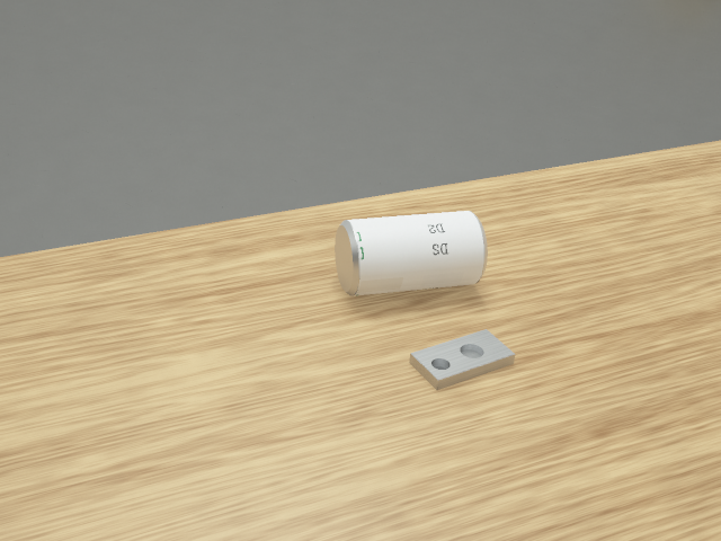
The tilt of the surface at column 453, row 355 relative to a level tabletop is 0°.
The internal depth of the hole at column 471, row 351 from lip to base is 0.006 metres.
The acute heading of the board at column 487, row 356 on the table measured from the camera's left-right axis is 32°.
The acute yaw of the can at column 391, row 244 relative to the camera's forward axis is 71°.
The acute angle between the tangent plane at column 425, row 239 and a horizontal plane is 39°.
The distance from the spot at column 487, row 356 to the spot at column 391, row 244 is 0.127 metres.
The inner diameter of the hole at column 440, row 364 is 0.015 metres.
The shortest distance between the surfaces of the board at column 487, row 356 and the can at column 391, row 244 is 0.061 metres.
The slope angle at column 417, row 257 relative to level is 65°.
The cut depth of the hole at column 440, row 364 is 0.008 metres.
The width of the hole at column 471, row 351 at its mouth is 0.019 metres.
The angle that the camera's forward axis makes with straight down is 58°.
